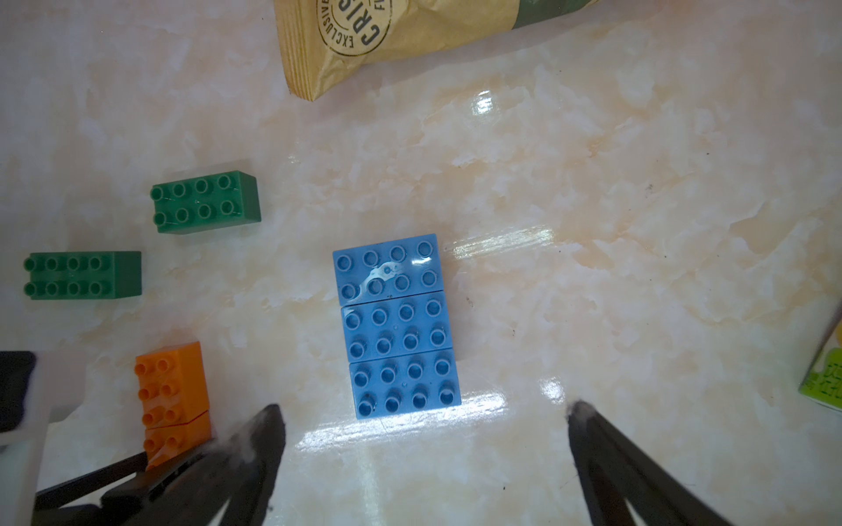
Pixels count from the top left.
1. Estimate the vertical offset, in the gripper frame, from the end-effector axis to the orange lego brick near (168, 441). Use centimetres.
down: 10.7
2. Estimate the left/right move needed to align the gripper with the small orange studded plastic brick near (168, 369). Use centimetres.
left: 17.4
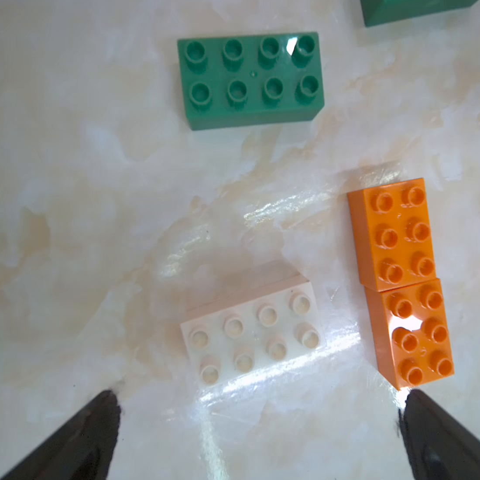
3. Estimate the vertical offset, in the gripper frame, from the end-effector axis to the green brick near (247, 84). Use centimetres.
up: 8.6
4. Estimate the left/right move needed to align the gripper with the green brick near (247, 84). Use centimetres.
left: 0.7
